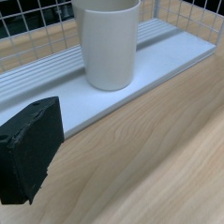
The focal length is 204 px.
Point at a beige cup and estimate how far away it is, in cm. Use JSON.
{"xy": [108, 41], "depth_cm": 21.1}
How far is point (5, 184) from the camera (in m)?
0.07
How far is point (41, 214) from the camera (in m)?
0.18
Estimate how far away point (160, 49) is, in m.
0.35
